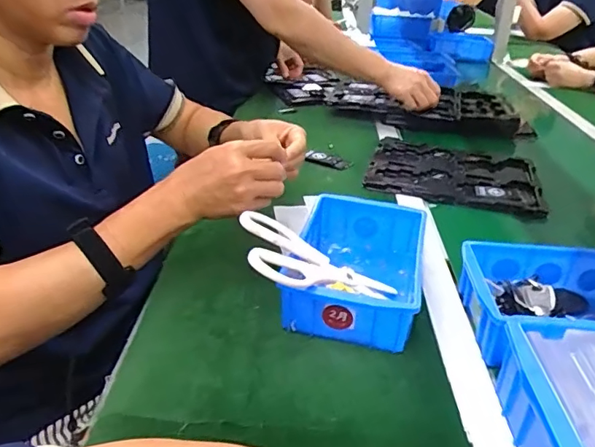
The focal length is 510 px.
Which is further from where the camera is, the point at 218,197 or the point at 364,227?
the point at 364,227

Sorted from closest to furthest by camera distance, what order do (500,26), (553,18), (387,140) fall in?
(387,140) < (500,26) < (553,18)

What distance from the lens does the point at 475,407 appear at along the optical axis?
1.710 ft

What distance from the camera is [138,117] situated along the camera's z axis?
79.4 centimetres

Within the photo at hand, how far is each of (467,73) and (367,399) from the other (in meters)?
1.528

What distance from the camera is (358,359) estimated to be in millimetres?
478

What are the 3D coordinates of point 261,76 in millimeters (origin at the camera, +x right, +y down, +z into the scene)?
(-95, -388, 1354)

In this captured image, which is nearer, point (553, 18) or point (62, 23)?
point (62, 23)

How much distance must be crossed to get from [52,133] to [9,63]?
85 mm

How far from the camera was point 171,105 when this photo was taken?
81.9 cm

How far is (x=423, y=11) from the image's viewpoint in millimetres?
1753

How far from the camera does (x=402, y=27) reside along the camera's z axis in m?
1.763

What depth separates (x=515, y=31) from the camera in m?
2.256

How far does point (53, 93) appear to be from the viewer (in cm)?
64.6

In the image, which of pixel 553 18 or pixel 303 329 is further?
pixel 553 18

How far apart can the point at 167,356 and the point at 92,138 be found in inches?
14.28

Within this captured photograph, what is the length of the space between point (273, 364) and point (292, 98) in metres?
0.886

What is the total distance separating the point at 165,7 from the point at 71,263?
746 mm

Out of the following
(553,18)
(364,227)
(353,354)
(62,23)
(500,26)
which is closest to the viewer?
(353,354)

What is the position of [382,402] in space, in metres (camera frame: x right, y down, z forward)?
(0.072, 0.151, 0.431)

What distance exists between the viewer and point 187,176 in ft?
1.649

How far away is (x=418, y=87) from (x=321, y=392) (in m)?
0.723

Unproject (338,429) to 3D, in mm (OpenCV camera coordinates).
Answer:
(33, 164, 406)
